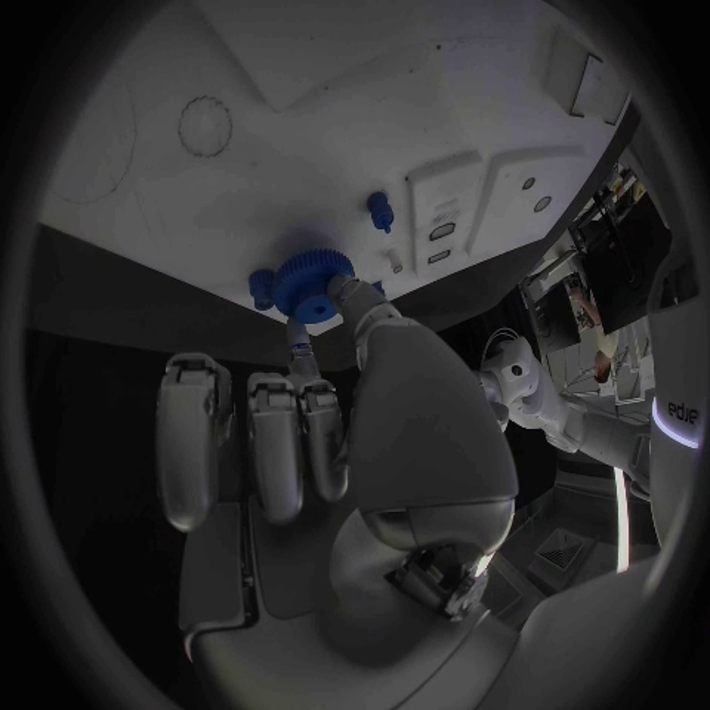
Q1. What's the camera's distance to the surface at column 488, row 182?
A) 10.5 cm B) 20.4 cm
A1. A) 10.5 cm

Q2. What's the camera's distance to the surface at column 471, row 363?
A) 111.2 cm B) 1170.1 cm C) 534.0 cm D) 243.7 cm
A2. A) 111.2 cm

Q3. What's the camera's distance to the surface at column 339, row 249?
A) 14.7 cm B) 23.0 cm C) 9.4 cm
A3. A) 14.7 cm

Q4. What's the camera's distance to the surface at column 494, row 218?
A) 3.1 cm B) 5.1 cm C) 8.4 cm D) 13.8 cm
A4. D) 13.8 cm

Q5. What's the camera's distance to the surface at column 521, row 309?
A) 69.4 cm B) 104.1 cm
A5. B) 104.1 cm

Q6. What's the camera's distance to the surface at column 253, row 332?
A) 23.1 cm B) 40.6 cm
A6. A) 23.1 cm

